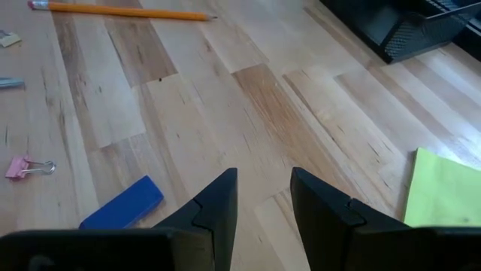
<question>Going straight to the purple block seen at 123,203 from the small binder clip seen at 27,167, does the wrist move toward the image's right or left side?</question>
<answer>Right</answer>
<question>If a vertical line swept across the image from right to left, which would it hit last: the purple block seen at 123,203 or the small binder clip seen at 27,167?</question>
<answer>The small binder clip</answer>
